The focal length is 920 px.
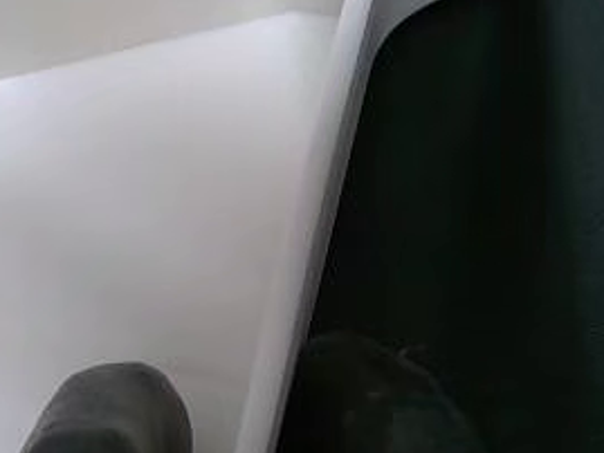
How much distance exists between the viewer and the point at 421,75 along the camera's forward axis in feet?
0.46

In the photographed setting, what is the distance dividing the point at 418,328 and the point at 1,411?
0.180 feet

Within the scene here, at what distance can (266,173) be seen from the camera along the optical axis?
0.426 ft

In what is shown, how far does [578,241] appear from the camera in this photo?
120 millimetres

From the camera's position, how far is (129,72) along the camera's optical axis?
14.7cm

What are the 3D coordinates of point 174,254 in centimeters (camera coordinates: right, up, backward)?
(-1.8, -0.4, -12.7)

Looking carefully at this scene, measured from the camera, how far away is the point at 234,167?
133mm

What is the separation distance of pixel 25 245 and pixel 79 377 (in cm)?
3.6

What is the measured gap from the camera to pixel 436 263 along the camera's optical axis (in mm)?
121

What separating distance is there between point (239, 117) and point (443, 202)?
0.03 meters

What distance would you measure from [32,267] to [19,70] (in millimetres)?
39

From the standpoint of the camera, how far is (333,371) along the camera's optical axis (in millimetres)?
84

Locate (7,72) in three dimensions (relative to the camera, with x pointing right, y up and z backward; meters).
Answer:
(-0.049, 0.026, -0.149)

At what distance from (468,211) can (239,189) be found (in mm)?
31

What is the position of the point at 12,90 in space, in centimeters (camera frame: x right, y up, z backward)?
(-4.8, 2.3, -14.8)

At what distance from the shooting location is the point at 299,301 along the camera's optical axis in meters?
0.08

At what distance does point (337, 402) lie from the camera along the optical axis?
0.261ft
